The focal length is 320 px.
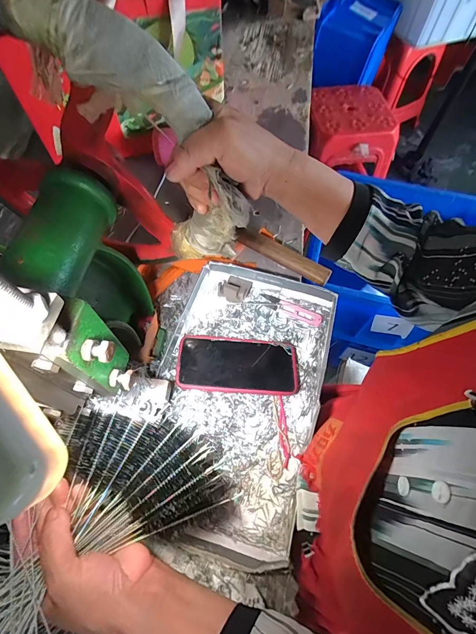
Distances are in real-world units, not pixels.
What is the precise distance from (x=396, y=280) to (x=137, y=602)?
36.7 cm

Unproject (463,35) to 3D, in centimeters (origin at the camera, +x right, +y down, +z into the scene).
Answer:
(97.7, -122.4, 139.9)

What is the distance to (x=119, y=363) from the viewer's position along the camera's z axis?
263 mm

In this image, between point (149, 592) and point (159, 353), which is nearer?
point (149, 592)

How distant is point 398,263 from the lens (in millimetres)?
341

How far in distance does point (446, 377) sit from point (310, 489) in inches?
7.46

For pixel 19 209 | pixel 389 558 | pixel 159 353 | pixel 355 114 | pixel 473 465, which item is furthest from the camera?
pixel 355 114

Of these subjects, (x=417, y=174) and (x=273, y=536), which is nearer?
(x=273, y=536)

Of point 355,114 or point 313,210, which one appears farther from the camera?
point 355,114

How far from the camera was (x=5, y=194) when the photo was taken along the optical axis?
342mm

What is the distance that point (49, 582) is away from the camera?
0.233 metres

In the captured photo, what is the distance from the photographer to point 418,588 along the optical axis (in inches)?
7.51

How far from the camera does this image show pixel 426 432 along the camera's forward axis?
8.90 inches

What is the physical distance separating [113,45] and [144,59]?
0.019 meters

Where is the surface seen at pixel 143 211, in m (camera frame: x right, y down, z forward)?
(-0.099, -0.111, 0.339)

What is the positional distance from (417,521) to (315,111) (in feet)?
3.961

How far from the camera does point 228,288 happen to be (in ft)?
1.588

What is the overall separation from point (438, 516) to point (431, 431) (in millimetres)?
51

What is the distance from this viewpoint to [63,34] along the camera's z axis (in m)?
0.199

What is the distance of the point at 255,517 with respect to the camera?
373 mm

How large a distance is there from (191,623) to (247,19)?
1.327 meters

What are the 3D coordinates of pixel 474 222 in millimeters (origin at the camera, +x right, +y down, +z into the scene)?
(697, -279, 949)

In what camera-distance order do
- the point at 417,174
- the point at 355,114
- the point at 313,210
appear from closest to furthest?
the point at 313,210 → the point at 355,114 → the point at 417,174
